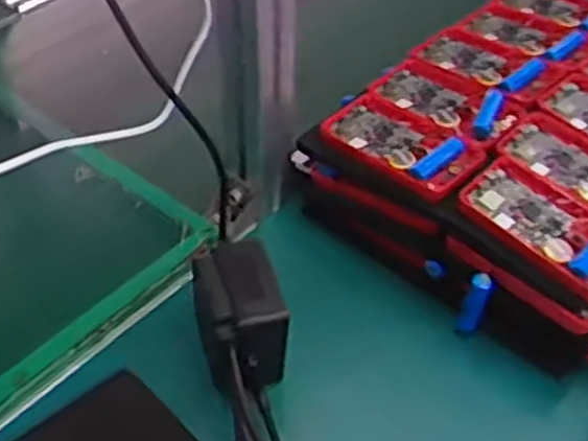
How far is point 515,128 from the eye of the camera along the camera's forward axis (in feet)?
2.127

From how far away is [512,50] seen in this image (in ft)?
2.358

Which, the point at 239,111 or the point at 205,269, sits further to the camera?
the point at 239,111

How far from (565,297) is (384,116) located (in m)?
0.208

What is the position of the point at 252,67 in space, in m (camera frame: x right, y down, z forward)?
(-0.031, -0.114, 0.604)

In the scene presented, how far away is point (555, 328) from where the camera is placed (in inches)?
22.93

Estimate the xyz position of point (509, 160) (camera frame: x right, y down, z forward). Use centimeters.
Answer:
(16.2, -4.5, 62.2)

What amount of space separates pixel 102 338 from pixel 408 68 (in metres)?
0.359

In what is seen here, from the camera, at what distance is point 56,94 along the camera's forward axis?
35.75 inches

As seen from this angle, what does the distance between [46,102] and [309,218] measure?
39.7 centimetres

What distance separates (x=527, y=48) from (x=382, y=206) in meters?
0.213

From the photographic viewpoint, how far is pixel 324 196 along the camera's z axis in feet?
2.228

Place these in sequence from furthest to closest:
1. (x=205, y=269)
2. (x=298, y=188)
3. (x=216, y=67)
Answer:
(x=298, y=188), (x=216, y=67), (x=205, y=269)

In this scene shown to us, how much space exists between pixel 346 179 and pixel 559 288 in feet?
0.609

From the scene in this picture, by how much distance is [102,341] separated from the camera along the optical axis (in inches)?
23.53

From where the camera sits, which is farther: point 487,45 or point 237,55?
point 487,45

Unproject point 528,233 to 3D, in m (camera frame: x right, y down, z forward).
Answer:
(0.163, 0.009, 0.573)

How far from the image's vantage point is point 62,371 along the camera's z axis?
577 millimetres

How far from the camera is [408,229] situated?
631 mm

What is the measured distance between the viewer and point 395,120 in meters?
0.665

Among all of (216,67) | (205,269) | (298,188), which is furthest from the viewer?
(298,188)

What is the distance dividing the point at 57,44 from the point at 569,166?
0.552m
